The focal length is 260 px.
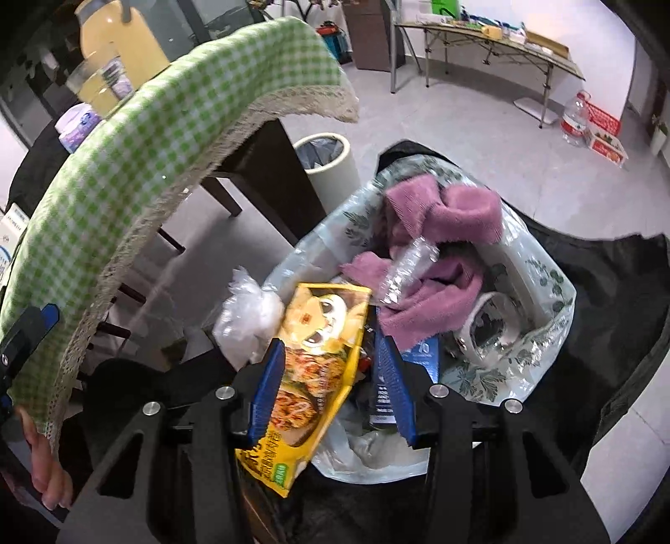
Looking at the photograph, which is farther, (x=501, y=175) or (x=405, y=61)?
(x=405, y=61)

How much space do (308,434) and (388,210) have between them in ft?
0.703

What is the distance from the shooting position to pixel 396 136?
3.634 ft

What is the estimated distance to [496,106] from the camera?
108.3 centimetres

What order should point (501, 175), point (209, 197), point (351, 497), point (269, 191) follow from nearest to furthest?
point (351, 497), point (269, 191), point (501, 175), point (209, 197)

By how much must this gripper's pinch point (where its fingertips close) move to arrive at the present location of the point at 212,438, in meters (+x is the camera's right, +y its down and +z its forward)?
(-0.031, 0.003, -0.079)

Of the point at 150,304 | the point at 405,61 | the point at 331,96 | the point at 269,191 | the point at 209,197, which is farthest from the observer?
the point at 405,61

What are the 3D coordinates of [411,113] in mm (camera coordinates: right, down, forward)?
(436, -919, 1180)

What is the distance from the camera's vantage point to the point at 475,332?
0.667ft

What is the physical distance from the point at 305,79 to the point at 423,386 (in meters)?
0.280

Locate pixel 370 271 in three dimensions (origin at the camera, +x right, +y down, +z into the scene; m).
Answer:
(0.035, -0.006, 0.240)

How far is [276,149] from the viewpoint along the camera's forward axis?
28.7 cm

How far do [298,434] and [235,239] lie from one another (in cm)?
101.3

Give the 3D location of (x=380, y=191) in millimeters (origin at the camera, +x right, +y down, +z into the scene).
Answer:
(43, -79, 224)

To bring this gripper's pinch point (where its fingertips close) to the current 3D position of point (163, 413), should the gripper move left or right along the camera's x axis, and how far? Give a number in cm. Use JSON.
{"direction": "left", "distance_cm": 5.1}

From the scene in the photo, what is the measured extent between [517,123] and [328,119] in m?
1.136

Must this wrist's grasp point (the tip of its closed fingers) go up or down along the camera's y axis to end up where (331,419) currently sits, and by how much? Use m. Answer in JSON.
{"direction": "down", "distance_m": 0.081}

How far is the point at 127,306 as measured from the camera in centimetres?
111.3

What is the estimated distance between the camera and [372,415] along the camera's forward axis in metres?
0.204

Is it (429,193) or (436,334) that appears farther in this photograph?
(436,334)

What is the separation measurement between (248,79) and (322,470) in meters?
0.346

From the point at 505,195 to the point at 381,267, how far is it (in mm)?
940

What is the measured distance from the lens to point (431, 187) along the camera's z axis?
0.197 metres

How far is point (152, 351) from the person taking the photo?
3.133 ft

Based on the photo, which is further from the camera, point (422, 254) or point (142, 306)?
point (142, 306)

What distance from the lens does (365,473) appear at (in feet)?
0.549

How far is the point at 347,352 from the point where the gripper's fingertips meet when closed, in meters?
0.077
